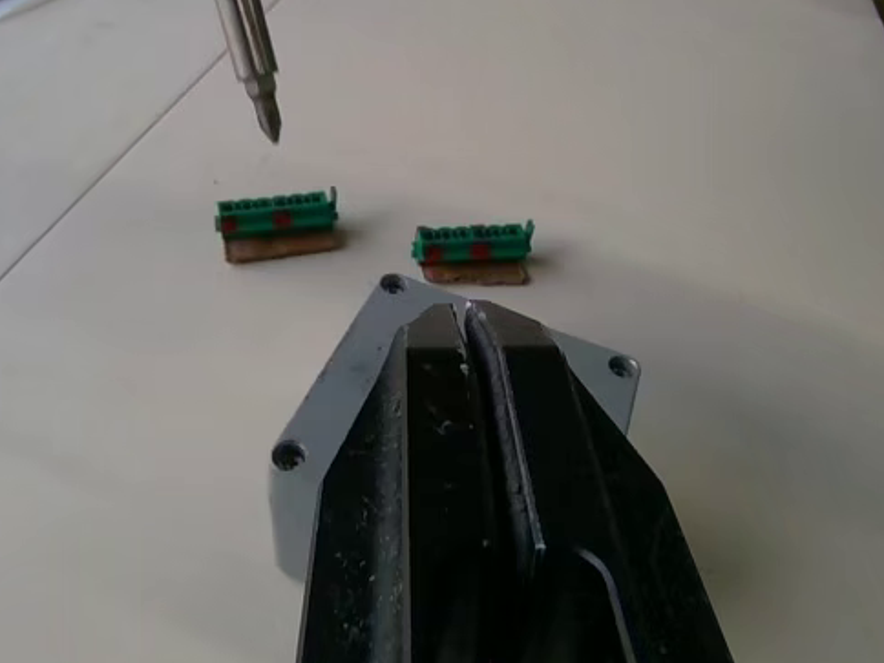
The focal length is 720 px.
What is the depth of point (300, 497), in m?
0.168
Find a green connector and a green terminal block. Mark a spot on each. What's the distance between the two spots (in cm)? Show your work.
Green connector: pixel (282, 214), depth: about 28.4 cm
Green terminal block: pixel (468, 242), depth: about 28.5 cm
Difference across the image: about 7.4 cm
Depth difference = 28.5 - 28.4 = 0.1 cm
Total distance = sqrt(difference across the image^2 + depth difference^2) = sqrt(7.4^2 + 0.1^2) = 7.4 cm
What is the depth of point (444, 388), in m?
0.071
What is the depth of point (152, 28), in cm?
40.4
